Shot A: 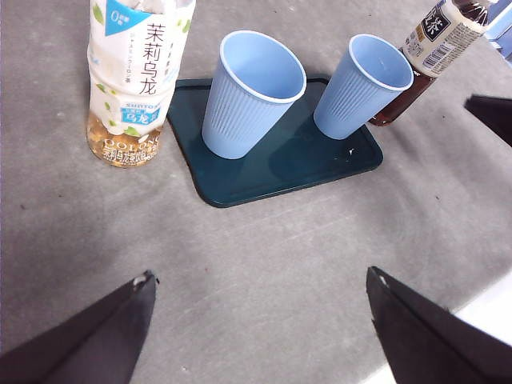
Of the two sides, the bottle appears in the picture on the right.
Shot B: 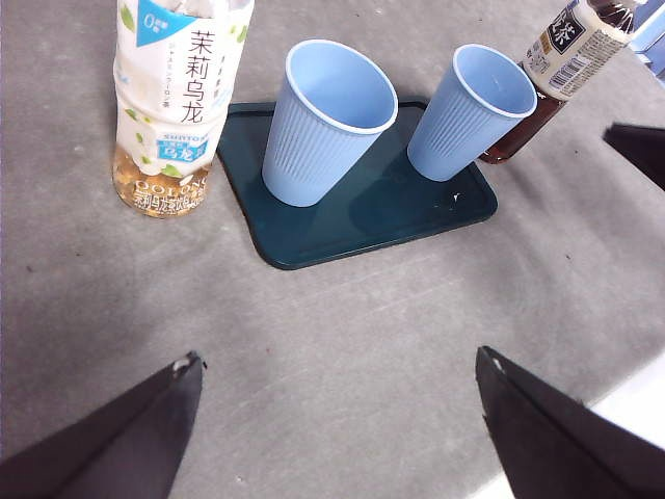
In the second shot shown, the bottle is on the right.
